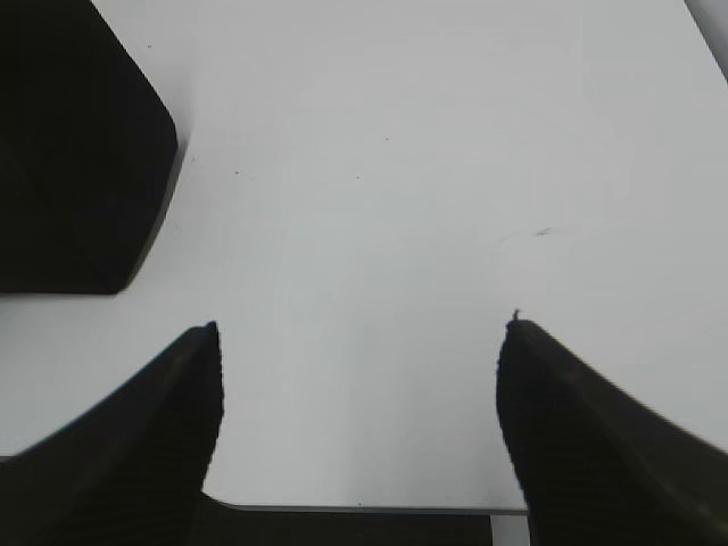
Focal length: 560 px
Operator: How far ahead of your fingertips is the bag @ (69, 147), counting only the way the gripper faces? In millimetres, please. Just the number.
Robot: 229
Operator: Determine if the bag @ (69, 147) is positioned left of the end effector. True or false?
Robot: True
